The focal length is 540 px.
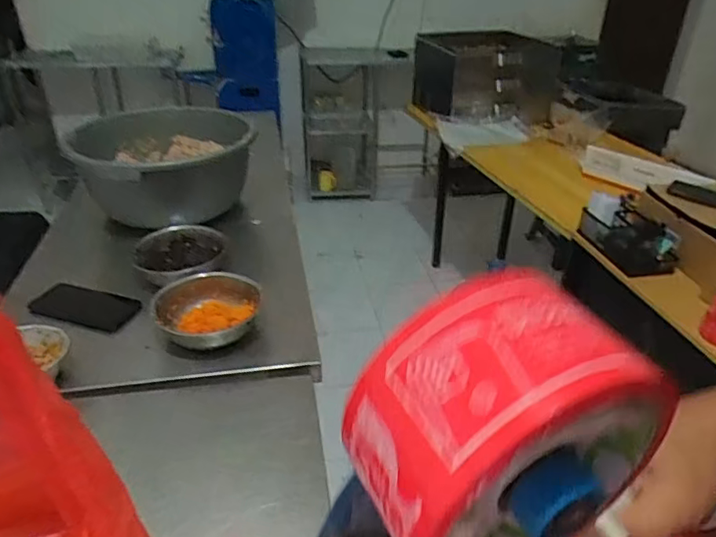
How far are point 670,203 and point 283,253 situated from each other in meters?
0.841

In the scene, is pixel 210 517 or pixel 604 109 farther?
pixel 604 109

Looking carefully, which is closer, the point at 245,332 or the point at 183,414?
the point at 183,414

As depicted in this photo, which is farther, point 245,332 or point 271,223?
point 271,223

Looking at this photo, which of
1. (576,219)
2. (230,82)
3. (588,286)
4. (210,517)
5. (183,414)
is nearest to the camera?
(210,517)

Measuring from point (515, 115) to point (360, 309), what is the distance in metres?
0.886

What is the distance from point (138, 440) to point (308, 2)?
2165mm

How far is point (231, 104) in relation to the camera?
7.987 feet

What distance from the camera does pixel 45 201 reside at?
253.4 centimetres

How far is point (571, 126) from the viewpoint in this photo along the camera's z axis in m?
1.776

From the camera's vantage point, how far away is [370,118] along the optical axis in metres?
2.653

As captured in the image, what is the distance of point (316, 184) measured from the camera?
280.1cm

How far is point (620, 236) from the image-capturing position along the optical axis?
1118 mm

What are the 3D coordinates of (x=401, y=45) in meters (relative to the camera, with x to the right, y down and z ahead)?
(0.208, -1.065, 2.597)

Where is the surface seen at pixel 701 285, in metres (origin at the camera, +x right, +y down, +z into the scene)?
(0.623, 0.031, 0.987)

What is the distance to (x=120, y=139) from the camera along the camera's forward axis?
117.0 cm

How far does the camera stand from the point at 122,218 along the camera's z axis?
42.95 inches

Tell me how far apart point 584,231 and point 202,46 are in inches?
66.42

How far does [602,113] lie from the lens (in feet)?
6.322

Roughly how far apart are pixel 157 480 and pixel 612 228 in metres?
0.970

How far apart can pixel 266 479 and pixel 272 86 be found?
204.8 centimetres

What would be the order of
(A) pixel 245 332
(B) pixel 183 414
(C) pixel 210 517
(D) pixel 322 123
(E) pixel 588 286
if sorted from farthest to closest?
(D) pixel 322 123 → (E) pixel 588 286 → (A) pixel 245 332 → (B) pixel 183 414 → (C) pixel 210 517

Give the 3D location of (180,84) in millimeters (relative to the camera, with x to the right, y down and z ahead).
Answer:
(-761, -791, 2340)
